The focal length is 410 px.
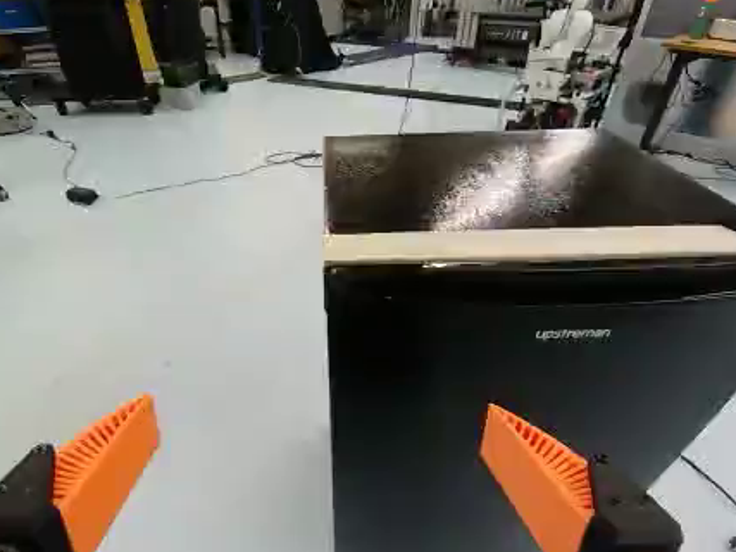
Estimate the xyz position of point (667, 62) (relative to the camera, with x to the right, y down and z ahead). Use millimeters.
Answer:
(1926, -1363, 2990)

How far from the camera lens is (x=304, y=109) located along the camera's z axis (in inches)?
158.81

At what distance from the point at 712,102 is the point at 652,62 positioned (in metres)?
0.452

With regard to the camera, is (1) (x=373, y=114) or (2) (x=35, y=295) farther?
(1) (x=373, y=114)

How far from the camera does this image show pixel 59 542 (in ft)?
0.319

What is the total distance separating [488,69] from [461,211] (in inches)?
234.75

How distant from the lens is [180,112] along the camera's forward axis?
390.9 cm

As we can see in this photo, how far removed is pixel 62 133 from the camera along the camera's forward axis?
333.7 cm

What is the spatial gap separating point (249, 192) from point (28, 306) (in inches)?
50.28

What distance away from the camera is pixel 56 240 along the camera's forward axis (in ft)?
6.233

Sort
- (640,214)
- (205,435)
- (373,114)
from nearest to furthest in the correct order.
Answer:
(640,214), (205,435), (373,114)

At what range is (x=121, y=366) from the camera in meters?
1.244

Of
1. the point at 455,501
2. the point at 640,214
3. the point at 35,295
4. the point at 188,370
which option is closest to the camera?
the point at 640,214

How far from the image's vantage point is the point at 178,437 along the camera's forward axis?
1039 millimetres

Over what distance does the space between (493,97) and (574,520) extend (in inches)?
192.67

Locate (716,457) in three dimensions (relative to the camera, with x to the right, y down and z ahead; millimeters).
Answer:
(915, 483, 1124)

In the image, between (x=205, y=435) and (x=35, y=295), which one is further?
(x=35, y=295)

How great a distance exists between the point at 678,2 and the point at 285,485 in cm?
348.8

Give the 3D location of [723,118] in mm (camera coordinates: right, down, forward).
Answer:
(2247, -989, 2931)

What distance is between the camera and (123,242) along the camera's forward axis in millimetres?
1904

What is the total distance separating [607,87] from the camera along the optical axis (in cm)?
286.0

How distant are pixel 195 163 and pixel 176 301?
158.9 cm

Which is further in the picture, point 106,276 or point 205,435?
point 106,276
